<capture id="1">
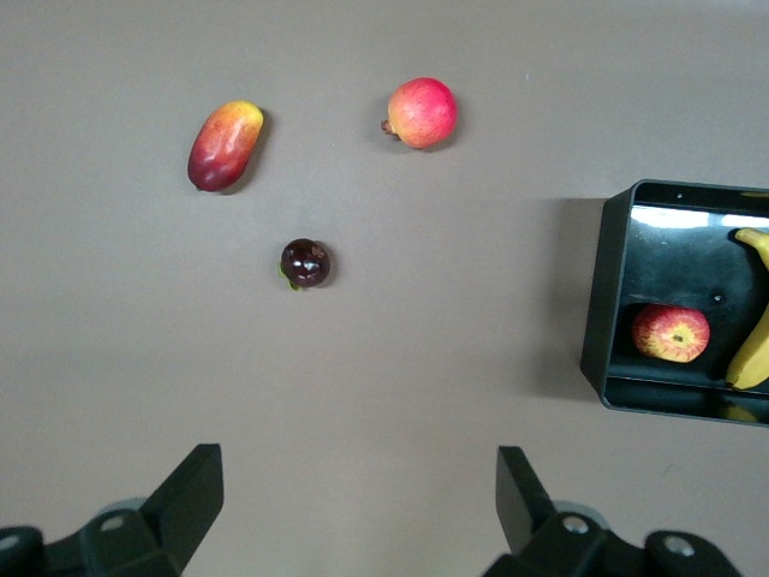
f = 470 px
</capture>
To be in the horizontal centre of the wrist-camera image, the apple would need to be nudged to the left.
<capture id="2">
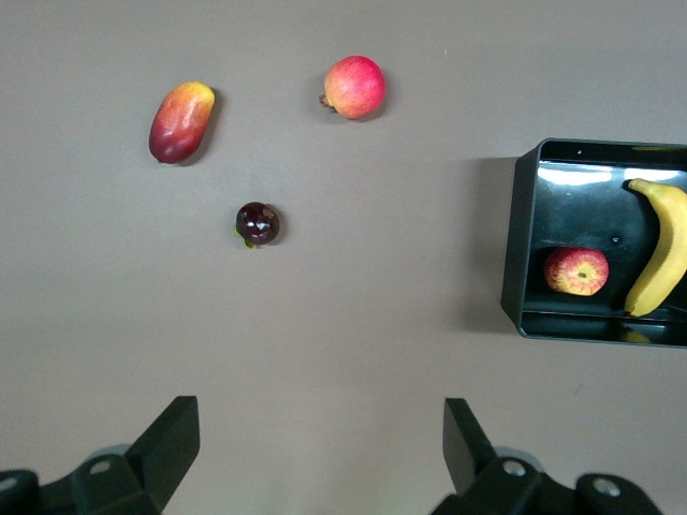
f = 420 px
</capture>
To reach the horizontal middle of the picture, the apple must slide left.
